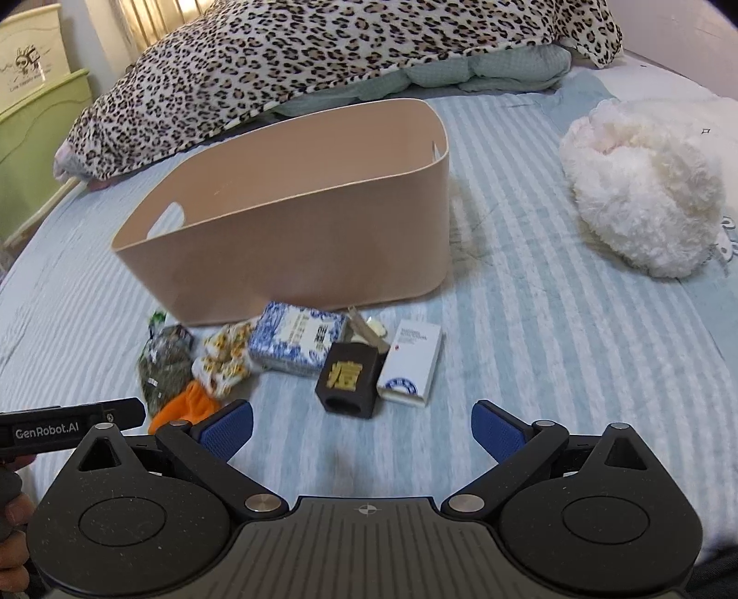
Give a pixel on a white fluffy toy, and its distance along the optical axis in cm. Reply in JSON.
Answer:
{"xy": [646, 194], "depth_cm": 20.6}

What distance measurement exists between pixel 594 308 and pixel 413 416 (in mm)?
171

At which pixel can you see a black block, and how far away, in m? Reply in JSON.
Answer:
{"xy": [350, 379], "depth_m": 0.212}

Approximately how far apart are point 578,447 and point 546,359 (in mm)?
160

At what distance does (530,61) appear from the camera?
51.6 cm

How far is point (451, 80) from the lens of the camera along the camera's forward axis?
0.625 meters

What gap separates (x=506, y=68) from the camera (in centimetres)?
54.7

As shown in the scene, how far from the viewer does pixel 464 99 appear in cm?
56.7

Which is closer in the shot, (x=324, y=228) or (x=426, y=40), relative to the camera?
(x=324, y=228)

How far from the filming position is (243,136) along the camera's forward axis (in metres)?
0.334

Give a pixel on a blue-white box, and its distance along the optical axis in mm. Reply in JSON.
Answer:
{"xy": [297, 338], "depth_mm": 243}

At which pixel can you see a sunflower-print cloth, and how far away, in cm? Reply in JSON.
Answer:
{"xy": [226, 360], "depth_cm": 25.3}

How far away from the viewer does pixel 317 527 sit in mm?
51

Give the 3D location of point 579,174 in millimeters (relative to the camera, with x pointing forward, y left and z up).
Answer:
(245, -185, 131)

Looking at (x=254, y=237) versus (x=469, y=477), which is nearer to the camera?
(x=469, y=477)

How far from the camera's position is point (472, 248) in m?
0.304

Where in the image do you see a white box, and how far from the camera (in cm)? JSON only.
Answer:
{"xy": [410, 363], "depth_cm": 22.7}

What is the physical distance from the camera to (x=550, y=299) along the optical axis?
253mm

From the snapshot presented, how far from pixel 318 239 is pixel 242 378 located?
116mm

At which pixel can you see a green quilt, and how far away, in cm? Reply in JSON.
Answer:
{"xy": [485, 69], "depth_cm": 56.8}

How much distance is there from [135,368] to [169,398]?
97 millimetres

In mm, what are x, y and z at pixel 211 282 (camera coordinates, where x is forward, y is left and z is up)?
(250, 127, 32)

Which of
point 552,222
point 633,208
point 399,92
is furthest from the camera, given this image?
point 399,92
